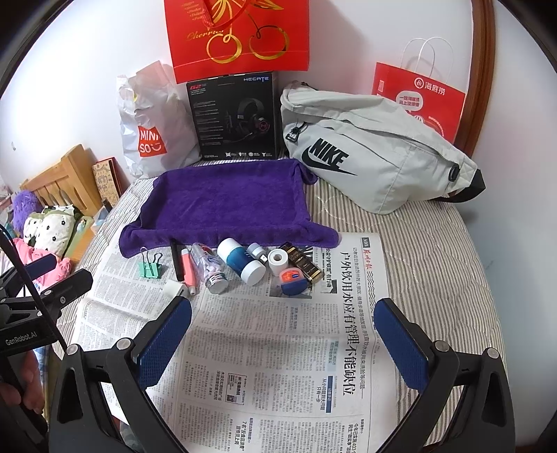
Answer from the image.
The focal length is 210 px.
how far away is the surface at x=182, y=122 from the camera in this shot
0.445 meters

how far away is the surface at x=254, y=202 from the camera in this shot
0.423 meters

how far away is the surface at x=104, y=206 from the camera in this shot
0.649 meters

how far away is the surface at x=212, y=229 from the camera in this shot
0.332 meters

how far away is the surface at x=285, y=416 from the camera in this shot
0.188 meters

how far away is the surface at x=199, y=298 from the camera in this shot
0.296 meters

